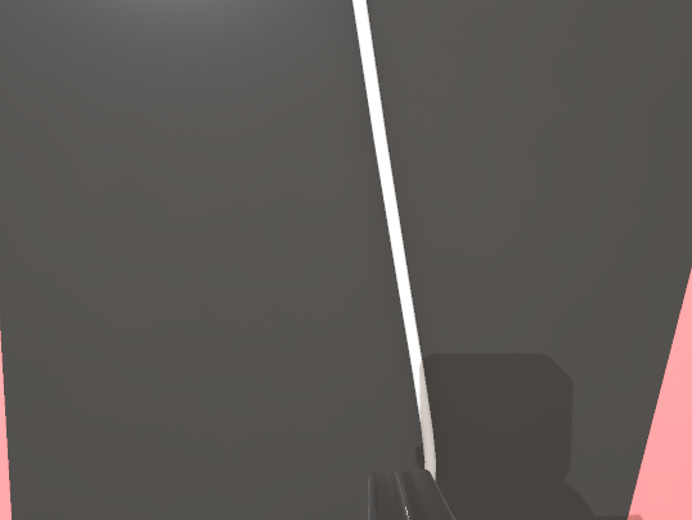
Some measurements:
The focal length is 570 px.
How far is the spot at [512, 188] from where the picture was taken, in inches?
7.4 inches
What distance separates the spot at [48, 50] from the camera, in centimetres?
17.0 centimetres
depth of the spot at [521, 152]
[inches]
7.3 inches
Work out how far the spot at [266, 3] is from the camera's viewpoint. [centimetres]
17.0 centimetres
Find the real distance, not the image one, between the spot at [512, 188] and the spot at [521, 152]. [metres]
0.012 metres
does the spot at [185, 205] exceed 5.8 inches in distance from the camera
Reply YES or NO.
YES
